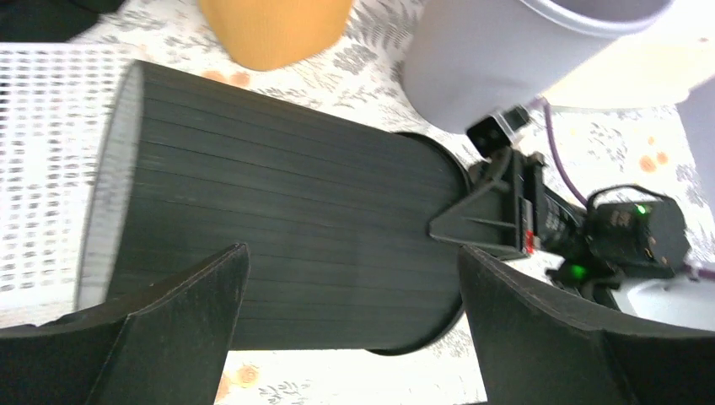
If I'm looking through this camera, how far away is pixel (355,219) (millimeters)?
Its depth is about 262 millimeters.
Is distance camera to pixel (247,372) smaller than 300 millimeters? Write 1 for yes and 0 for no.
0
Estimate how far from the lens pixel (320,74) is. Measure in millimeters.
I'd estimate 561 millimeters.
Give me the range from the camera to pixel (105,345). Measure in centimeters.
The camera is 6.5 centimeters from pixel (105,345).
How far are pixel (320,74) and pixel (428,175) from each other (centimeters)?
approx 32.4 centimeters
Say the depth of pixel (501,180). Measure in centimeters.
Looks like 32.5 centimeters.
